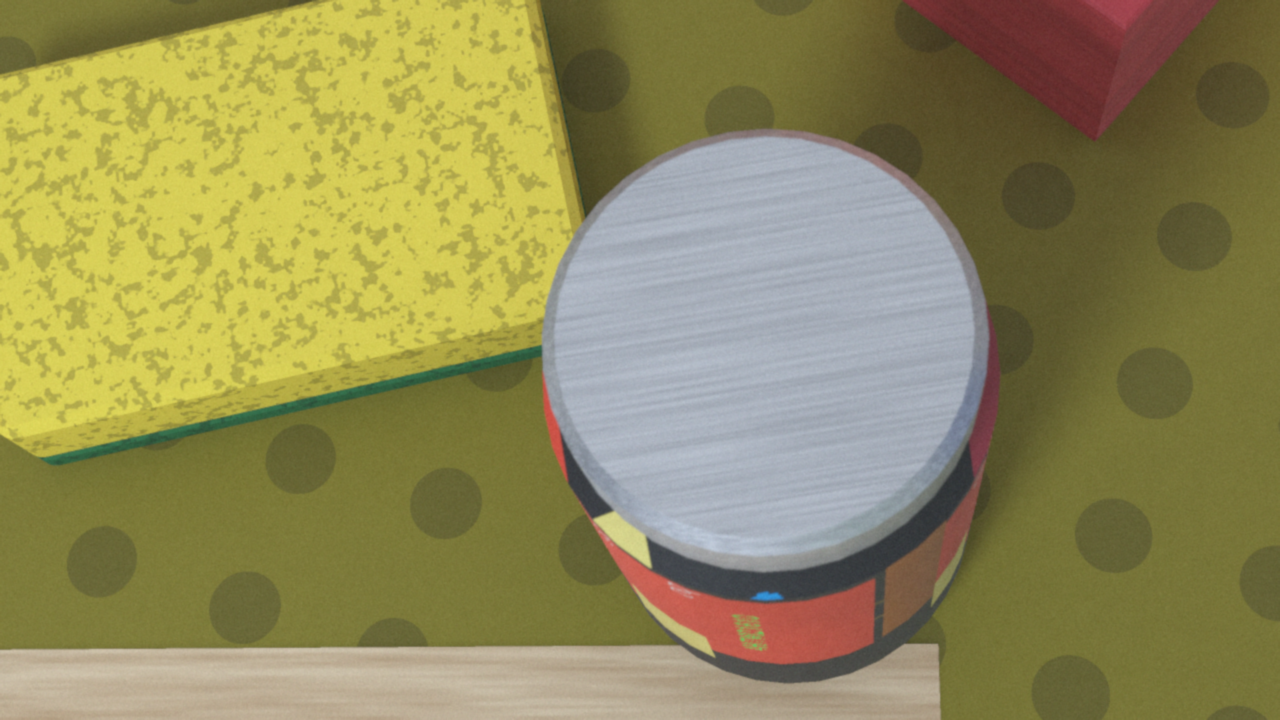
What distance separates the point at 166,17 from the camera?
426 mm

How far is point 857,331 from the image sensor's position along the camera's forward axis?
0.273m

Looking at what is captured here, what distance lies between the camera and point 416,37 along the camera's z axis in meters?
0.392

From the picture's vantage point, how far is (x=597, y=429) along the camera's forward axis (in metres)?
0.273

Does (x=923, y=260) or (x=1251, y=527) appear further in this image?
(x=1251, y=527)

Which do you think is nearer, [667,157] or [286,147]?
[667,157]

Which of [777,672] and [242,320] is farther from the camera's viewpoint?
[242,320]

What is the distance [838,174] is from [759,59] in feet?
0.441

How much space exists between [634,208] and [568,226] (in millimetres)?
97

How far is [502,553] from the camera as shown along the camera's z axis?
38.6cm

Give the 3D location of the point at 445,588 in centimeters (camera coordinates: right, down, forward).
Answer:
(-3.7, 4.3, 38.5)

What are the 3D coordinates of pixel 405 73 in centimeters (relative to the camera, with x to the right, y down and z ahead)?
(-4.5, -5.4, 39.0)

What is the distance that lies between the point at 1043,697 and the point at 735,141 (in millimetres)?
138

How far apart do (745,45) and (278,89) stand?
93 mm

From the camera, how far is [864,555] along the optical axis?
0.282 meters

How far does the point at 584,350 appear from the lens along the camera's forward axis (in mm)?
276

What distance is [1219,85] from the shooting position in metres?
0.398

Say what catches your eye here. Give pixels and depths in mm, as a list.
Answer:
- sponge (276,217): 384 mm
